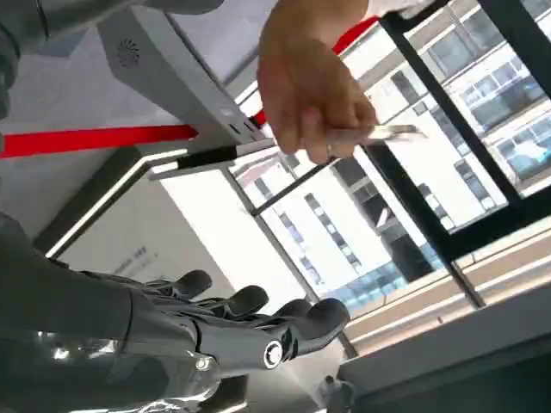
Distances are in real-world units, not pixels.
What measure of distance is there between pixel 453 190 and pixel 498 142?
566mm

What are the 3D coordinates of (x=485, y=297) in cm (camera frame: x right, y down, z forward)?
(204.5, 88.7, 374.3)

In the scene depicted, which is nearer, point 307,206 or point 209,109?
point 209,109

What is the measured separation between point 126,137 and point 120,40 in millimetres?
391

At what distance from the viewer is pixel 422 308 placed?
4013 mm

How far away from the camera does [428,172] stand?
11.900 feet

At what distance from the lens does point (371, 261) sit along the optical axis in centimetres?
405.1

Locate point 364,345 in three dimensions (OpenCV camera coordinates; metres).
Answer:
(0.984, 1.551, 4.198)

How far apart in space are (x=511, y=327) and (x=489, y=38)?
243.5cm

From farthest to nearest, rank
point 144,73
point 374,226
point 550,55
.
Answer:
point 374,226
point 550,55
point 144,73

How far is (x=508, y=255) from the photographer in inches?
149.41

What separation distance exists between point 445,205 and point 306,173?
4.520 feet

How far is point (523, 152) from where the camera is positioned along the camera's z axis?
3.450 meters

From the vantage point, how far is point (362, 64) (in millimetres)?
3617

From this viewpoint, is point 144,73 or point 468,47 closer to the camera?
point 144,73

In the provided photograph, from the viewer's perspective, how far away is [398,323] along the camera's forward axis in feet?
13.364

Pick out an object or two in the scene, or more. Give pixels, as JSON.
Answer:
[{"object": "card", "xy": [389, 132]}]

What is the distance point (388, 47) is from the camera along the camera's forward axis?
11.641 feet
